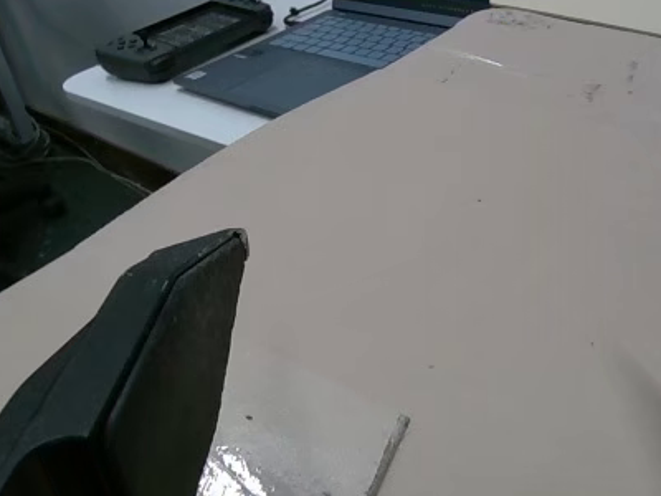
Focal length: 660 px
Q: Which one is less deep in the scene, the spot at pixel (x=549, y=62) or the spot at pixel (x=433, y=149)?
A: Looks like the spot at pixel (x=433, y=149).
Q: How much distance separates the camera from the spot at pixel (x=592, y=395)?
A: Around 0.134 m.
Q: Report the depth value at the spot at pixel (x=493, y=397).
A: I'd estimate 0.137 m.
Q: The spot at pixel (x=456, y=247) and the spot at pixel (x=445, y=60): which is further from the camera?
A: It's the spot at pixel (x=445, y=60).
